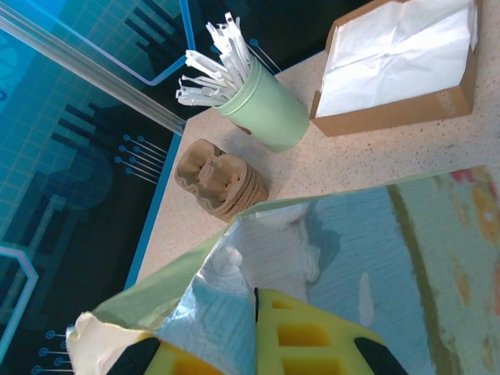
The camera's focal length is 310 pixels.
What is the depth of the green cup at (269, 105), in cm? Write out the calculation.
Actual size ≈ 9.7 cm
Endpoints: (249, 133), (284, 87)
Size in pixels = √((284 - 249)² + (133 - 87)²) = 58 px
Distance from the camera = focal length × actual size / size in pixels = 310 × 9.7 / 58 = 51.8 cm
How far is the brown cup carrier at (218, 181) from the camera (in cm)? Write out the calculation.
Actual size ≈ 10.9 cm
Endpoints: (198, 203), (240, 159)
Size in pixels = √((240 - 198)² + (203 - 159)²) = 61 px
Distance from the camera = focal length × actual size / size in pixels = 310 × 10.9 / 61 = 55.4 cm
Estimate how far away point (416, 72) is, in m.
0.40
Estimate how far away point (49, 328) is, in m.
0.71
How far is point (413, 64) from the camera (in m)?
0.40
